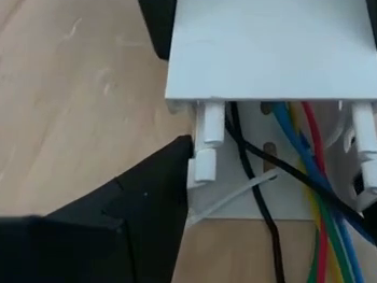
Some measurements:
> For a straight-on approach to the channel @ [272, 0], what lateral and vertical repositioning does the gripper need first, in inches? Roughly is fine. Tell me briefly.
Shift 0 inches right and 2 inches up.
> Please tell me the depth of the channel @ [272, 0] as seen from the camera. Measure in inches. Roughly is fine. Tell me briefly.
Around 4 inches.
